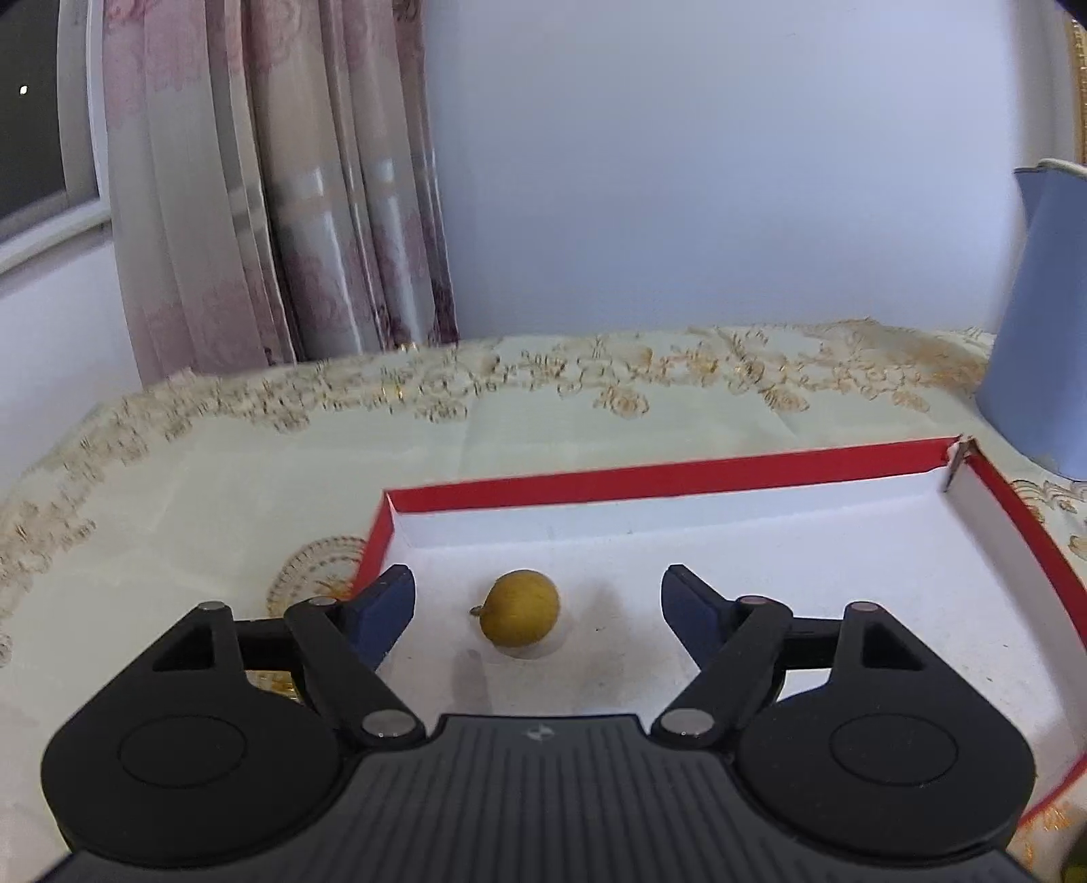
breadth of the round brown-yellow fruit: 3.2 cm
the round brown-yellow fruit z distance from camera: 17.6 cm
